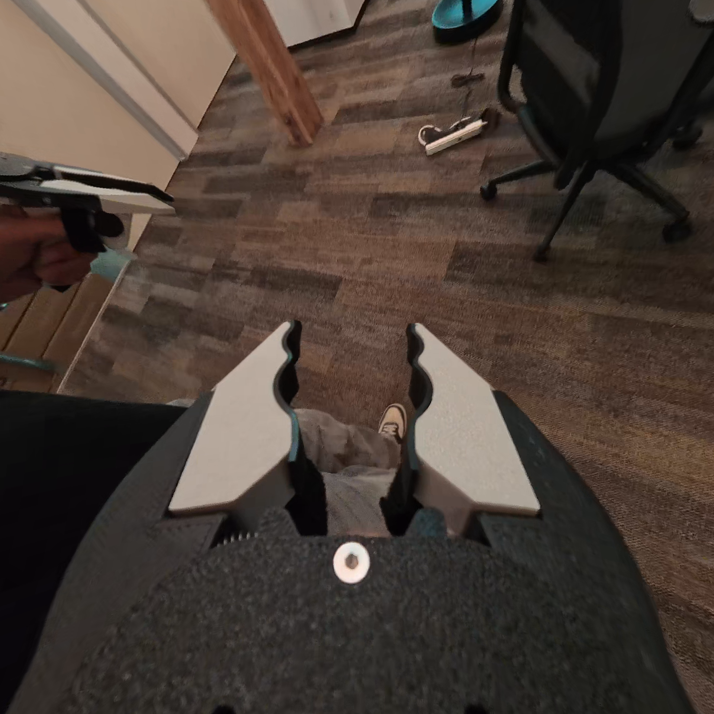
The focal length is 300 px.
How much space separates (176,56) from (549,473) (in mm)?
3613

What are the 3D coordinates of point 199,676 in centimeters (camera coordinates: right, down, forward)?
(-2.0, 4.1, 3.9)

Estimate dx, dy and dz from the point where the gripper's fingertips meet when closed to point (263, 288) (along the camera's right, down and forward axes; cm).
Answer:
(-54.2, -38.4, 158.0)

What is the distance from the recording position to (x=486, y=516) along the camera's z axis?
6.0 centimetres

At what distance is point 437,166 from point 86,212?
1.609 m

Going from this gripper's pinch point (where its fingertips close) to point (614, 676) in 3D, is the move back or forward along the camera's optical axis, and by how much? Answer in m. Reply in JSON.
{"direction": "back", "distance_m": 0.113}

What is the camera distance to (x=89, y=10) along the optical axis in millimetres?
1861

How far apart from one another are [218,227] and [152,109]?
1125 millimetres

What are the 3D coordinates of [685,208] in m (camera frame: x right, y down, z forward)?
(1.037, -0.469, 0.945)

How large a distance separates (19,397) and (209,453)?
26.9 centimetres

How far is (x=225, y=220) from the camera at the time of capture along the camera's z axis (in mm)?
2071

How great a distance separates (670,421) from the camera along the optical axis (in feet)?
2.926

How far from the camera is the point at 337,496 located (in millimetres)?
380

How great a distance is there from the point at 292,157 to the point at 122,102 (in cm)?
136.3

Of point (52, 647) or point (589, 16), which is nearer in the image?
point (52, 647)

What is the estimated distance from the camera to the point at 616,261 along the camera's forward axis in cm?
107.1

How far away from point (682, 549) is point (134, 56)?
384.1 centimetres

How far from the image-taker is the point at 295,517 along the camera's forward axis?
0.331 m

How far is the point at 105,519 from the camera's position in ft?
0.196

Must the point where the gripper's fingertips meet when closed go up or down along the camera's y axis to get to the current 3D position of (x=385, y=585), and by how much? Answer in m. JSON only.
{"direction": "down", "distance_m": 0.051}

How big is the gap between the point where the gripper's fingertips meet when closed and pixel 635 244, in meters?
1.400

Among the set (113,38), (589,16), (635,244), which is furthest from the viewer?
(113,38)

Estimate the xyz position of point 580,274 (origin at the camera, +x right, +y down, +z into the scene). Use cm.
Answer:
(82.4, -30.4, 110.4)

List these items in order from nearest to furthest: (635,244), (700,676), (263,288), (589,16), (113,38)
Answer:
(589,16), (700,676), (635,244), (263,288), (113,38)

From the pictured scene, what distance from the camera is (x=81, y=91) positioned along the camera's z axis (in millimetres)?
1970

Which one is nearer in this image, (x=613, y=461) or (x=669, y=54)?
(x=669, y=54)

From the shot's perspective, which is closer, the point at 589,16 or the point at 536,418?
the point at 589,16
